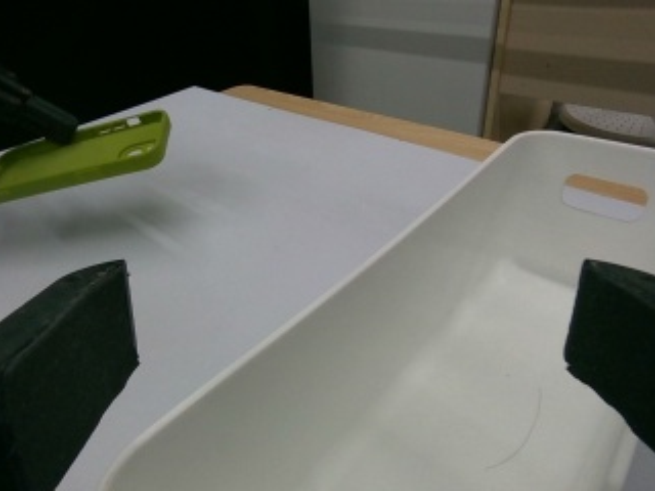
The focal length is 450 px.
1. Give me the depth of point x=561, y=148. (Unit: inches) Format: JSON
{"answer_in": 10.0}
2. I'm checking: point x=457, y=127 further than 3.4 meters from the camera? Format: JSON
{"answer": false}
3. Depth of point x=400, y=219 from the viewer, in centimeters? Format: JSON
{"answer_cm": 36.3}
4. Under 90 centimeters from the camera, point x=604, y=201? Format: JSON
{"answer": true}
